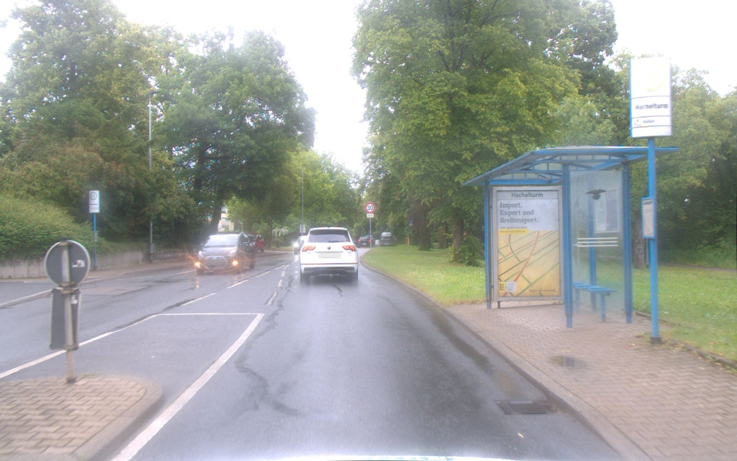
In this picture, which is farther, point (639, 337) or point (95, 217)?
point (95, 217)

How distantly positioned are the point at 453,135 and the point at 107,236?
1934 cm

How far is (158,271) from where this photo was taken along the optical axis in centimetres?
2710

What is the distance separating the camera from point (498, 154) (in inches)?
902

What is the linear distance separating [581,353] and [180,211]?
32255 mm

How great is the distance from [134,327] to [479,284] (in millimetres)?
8285

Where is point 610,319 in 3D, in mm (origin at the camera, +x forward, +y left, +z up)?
(9165, -3485, -1310)

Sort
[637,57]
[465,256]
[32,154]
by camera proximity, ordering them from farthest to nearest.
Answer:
[32,154] → [465,256] → [637,57]

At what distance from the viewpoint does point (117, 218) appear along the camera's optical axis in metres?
29.2

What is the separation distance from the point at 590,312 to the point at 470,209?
615 inches

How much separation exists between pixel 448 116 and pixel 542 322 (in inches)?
577

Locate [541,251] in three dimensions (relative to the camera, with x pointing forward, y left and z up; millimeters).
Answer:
(11424, -3082, -433)

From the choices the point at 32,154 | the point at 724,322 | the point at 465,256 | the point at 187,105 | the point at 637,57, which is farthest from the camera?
the point at 187,105

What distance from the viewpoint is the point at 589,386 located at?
565 cm

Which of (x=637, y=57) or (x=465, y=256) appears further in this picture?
(x=465, y=256)

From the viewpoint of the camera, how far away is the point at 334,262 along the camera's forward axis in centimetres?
1813

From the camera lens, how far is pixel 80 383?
5798mm

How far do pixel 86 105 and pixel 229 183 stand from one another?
1132 cm

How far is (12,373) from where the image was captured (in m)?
6.72

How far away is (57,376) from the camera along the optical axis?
20.2ft

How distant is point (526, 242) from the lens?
1139 centimetres

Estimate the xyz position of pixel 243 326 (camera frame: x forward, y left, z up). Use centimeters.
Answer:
(979, 208, -150)

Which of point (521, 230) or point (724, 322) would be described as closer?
point (724, 322)
